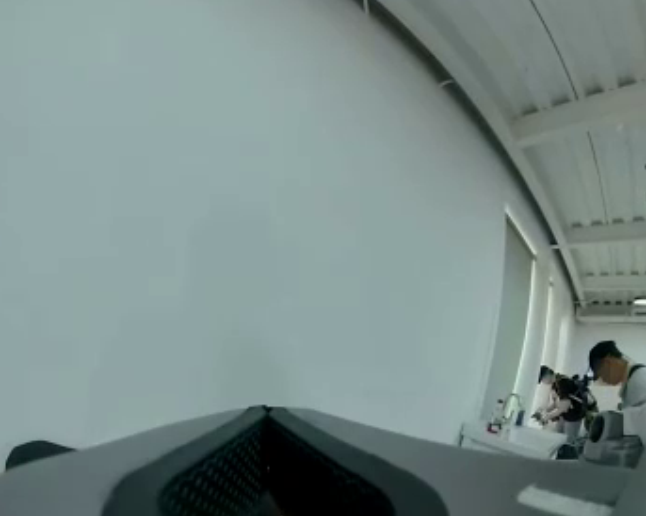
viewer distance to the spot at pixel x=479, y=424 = 1.46 m
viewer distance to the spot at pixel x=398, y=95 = 1.28 m
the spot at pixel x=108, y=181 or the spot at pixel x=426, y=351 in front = The spot at pixel x=108, y=181
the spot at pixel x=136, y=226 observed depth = 0.57 m
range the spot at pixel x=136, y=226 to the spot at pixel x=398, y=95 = 1.29 m
